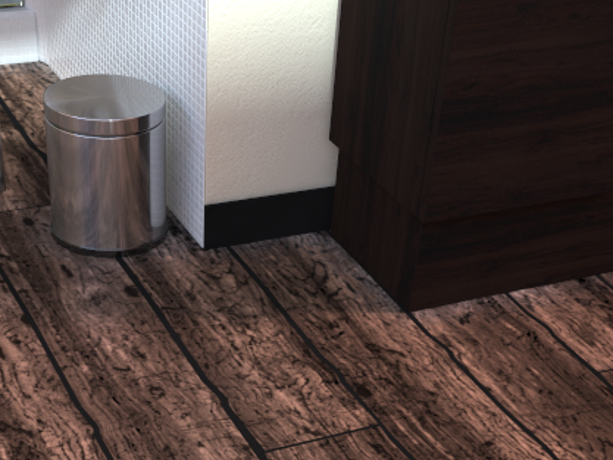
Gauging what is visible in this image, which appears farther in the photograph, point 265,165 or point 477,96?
point 265,165

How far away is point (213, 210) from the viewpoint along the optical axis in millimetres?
2482

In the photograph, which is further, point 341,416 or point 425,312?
point 425,312

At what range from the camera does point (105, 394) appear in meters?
2.09

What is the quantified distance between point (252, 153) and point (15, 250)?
48 cm

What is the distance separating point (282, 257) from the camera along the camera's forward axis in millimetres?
2517

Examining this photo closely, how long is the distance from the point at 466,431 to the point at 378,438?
147mm

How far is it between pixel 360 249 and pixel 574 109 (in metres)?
0.50

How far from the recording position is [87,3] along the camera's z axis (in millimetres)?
2890

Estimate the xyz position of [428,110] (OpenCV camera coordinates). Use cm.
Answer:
(20, -19, 215)

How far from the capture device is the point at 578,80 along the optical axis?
221 cm

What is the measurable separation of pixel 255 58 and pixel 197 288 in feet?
1.38

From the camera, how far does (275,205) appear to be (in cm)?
254

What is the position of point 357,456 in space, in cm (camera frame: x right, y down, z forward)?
(8, 35, 198)

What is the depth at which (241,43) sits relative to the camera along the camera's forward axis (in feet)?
7.67

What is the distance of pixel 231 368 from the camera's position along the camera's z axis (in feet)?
7.13

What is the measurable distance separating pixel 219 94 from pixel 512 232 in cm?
58

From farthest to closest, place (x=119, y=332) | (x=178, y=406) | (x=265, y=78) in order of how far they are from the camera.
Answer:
(x=265, y=78), (x=119, y=332), (x=178, y=406)

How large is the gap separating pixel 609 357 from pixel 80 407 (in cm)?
92

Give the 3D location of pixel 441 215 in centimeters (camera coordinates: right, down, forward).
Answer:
(23, -2, 224)

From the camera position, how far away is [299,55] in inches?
94.5

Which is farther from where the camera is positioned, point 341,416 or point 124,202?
point 124,202

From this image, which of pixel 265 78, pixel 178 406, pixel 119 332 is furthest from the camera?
pixel 265 78
